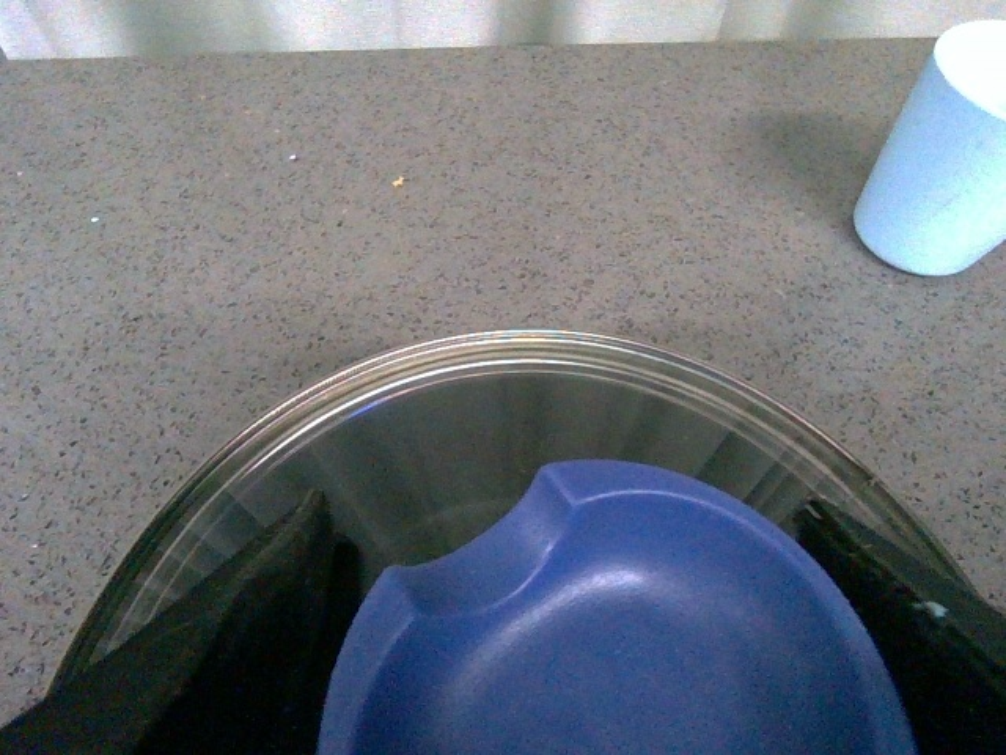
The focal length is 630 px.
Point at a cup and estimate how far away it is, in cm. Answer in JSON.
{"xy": [943, 158], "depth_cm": 24.2}
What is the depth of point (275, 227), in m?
0.28
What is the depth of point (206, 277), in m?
0.27
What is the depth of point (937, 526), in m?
0.22
